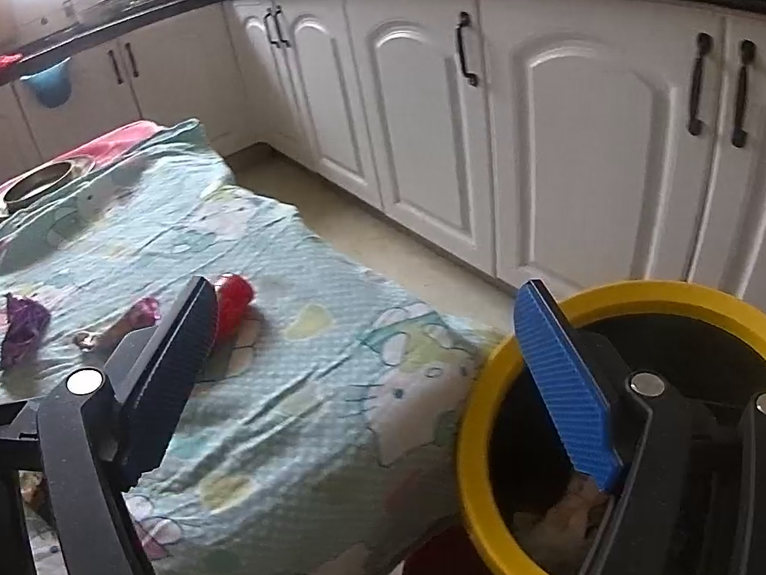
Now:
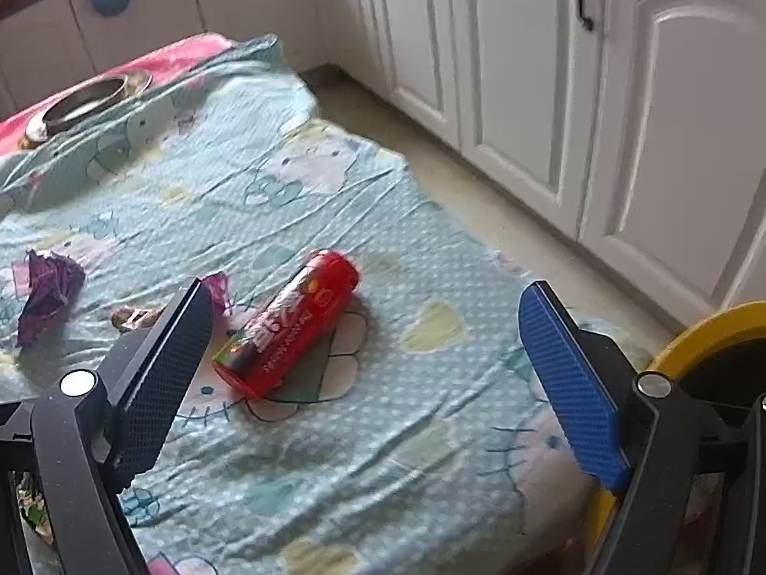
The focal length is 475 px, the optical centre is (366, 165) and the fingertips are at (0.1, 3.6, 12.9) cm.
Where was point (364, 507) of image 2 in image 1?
[255, 444]
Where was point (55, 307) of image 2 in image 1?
[29, 337]
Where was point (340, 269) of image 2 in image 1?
[240, 289]
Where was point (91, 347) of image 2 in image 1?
[58, 363]
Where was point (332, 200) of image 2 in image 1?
[238, 243]
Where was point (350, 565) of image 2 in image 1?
[248, 488]
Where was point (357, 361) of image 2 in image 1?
[253, 350]
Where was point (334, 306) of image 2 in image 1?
[236, 315]
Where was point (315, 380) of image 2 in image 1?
[222, 365]
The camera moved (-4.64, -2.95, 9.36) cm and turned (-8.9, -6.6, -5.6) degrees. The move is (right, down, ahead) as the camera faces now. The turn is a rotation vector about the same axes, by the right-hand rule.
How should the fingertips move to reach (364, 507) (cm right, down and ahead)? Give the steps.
Same point in image 1: (255, 444)
Lens distortion: too large to triangulate
Depth by eye ≈ 16.0 cm
Right of the camera ≈ -0.1 cm
Down from the camera ≈ 14.2 cm
From the fingertips = (right, down, depth) − fingertips = (-0.1, 14.2, 16.0) − (0.1, 3.6, 12.9) = (-0.2, 10.6, 3.1) cm
Is that point where the fingertips would close? no
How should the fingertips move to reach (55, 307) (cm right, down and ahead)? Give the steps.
Same point in image 1: (29, 337)
Lens distortion: too large to triangulate
Depth by eye ≈ 26.5 cm
Right of the camera ≈ -21.4 cm
Down from the camera ≈ 9.7 cm
From the fingertips = (right, down, depth) − fingertips = (-21.4, 9.7, 26.5) − (0.1, 3.6, 12.9) = (-21.5, 6.1, 13.6) cm
Is that point where the fingertips would close? no
